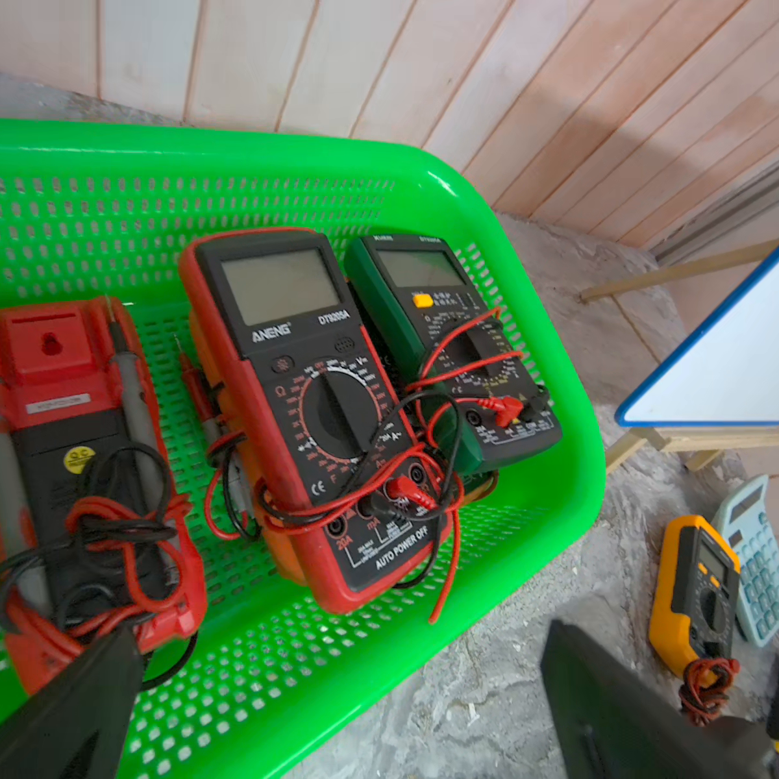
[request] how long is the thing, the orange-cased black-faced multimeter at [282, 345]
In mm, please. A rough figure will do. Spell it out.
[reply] One hundred eighty millimetres.
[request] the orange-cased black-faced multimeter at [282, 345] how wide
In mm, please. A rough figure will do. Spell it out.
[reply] Eighty-two millimetres.
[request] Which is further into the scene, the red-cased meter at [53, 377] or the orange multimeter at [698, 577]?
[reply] The orange multimeter.
